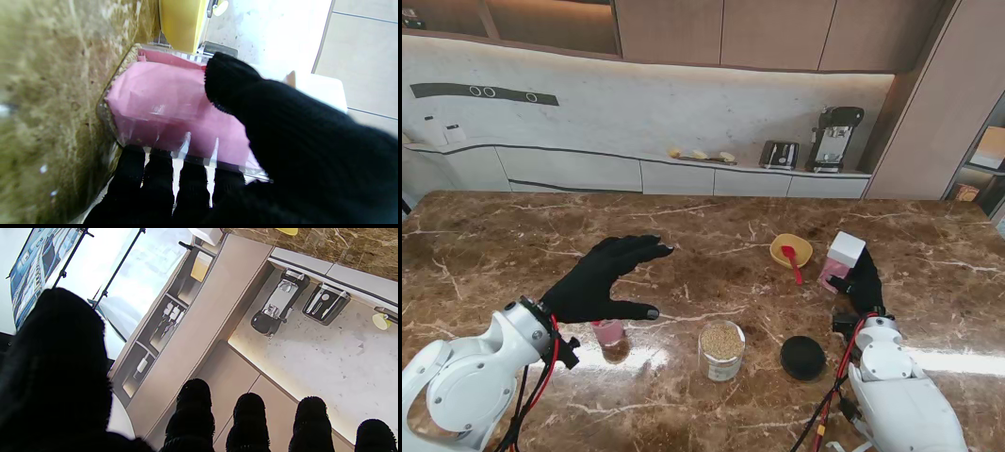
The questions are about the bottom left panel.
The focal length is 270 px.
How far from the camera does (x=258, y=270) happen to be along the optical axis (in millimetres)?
912

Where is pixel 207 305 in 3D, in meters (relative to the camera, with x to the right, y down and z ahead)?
(0.036, -0.136, 1.054)

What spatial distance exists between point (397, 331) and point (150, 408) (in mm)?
899

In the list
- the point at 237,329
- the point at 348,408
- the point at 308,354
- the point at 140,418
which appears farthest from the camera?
the point at 140,418

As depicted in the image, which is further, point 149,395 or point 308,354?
point 149,395

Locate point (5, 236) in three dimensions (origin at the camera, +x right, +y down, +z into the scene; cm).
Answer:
(-205.2, -111.8, 312.7)

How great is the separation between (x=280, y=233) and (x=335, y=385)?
400 mm

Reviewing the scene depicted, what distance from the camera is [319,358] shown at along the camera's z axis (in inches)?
26.70

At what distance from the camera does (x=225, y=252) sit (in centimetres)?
105.4

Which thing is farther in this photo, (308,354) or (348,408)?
(308,354)

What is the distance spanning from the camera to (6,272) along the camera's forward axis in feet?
11.22

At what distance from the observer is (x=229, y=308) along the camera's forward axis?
3.156 feet

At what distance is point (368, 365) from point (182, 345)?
67.9 cm

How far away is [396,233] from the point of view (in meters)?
0.36

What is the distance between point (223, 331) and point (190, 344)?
0.505ft

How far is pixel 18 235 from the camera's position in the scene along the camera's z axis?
3153mm

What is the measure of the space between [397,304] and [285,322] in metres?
0.29

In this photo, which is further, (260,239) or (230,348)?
(230,348)

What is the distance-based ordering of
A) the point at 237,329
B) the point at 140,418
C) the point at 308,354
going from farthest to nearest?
the point at 140,418 → the point at 237,329 → the point at 308,354

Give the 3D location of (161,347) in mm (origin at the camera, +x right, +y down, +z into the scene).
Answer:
(-151, 31, 1177)

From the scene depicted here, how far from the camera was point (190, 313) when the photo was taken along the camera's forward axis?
3.642ft

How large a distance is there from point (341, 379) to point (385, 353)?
117 millimetres

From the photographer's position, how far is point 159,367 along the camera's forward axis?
1148mm
